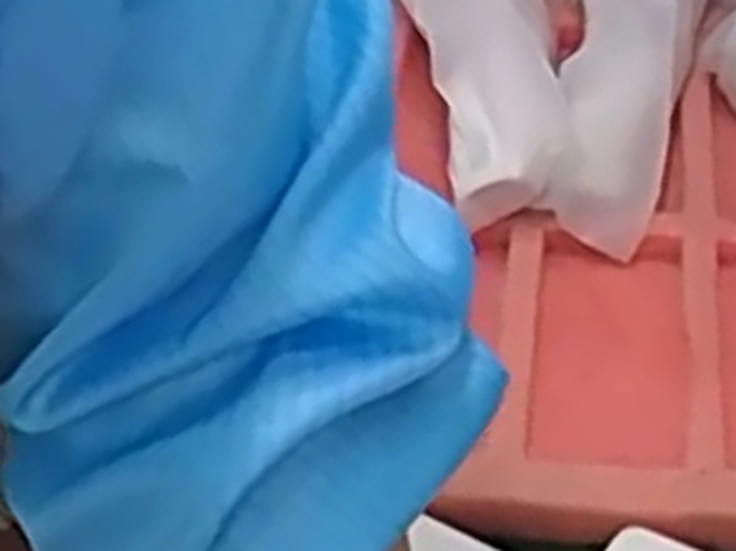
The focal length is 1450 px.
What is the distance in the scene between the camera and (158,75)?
311 mm

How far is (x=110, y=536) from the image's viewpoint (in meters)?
0.366

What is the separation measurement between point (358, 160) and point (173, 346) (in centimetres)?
6.6

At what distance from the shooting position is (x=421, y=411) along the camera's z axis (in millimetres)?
383

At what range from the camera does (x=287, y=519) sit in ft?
1.189

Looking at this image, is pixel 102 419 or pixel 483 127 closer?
pixel 102 419

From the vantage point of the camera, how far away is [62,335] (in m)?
0.372

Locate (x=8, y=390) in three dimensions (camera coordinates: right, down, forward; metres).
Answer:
(-0.089, 0.028, 0.378)

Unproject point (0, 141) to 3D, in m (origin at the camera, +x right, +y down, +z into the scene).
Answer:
(-0.071, -0.027, 0.291)

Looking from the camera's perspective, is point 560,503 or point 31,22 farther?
point 560,503

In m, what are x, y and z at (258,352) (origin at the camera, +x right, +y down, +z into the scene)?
(-0.026, 0.019, 0.364)

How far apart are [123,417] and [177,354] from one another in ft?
0.089

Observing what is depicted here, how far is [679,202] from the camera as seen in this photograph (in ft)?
2.274

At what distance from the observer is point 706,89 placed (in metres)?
0.734

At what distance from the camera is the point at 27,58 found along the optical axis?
26.5 cm

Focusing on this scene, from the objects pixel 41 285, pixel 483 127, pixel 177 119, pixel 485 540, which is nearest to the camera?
pixel 177 119

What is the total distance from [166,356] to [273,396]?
1.16 inches

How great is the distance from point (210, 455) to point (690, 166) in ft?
1.358

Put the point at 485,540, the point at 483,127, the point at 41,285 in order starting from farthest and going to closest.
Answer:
the point at 483,127 → the point at 485,540 → the point at 41,285

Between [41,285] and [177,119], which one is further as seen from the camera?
[41,285]

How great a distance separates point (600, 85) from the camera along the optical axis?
693 mm

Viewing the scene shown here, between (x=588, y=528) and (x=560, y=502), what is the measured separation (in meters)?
0.016

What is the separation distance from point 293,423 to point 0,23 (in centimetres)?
13.2
